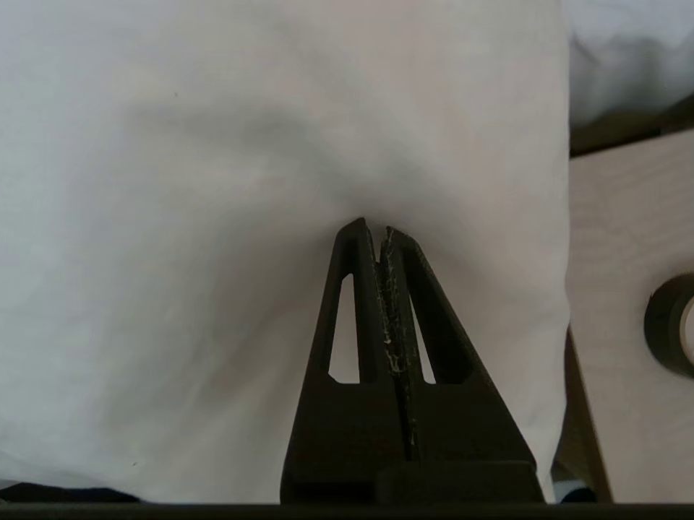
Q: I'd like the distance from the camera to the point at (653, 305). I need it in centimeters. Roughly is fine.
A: Approx. 23 centimeters
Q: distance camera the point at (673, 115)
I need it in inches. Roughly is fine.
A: Approx. 10 inches
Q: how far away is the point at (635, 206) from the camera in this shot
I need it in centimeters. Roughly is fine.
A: Approx. 24 centimeters
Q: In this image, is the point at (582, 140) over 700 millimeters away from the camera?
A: No
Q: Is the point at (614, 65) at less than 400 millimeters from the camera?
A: Yes
